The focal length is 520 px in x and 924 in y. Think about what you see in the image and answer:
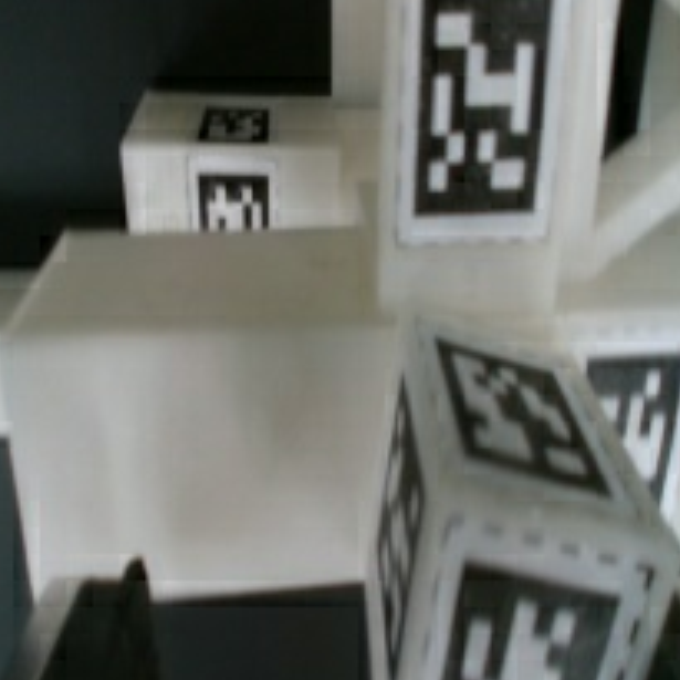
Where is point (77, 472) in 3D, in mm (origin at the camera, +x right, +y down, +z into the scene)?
(-47, 13, 93)

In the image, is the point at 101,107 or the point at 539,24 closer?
the point at 539,24

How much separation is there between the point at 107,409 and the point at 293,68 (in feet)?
0.330

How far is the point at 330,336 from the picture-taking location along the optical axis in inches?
3.56

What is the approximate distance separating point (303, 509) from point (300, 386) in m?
0.015

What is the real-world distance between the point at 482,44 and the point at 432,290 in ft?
0.079

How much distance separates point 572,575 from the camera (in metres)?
0.070

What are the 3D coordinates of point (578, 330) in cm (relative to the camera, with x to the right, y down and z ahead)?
(4.3, -0.1, 9.5)

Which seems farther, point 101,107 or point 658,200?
point 101,107

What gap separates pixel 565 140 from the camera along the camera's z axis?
3.41 inches

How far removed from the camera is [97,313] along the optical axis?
0.298 ft

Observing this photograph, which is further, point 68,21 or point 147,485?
point 68,21

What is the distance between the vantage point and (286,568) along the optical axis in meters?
0.101

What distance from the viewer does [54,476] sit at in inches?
3.66

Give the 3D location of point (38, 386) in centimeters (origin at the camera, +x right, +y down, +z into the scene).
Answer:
(-5.1, 0.4, 8.9)

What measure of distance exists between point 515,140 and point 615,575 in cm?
4.0

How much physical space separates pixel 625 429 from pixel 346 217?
82 millimetres

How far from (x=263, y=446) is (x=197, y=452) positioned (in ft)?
0.039

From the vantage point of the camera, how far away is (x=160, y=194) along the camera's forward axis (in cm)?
15.4

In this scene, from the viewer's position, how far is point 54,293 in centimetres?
9.4

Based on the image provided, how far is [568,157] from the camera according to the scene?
88 mm
